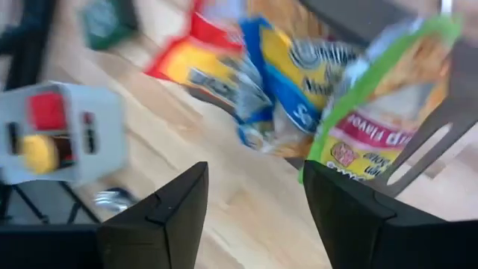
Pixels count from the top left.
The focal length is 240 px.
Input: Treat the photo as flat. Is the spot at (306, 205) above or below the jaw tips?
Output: The spot at (306, 205) appears below the jaw tips in the photo.
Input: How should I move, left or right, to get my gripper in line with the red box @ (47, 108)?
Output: Left!
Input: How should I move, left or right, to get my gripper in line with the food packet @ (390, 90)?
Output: Right!
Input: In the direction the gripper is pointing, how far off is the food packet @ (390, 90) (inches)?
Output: Around 1.3 inches forward.
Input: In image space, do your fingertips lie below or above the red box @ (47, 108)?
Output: In the frame, the fingertips are below the red box @ (47, 108).
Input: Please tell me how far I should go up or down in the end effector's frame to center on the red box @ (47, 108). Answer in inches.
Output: The gripper should go 0.9 inches down.
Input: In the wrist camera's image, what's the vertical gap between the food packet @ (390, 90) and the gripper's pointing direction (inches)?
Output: 1.3 inches up in the wrist view.
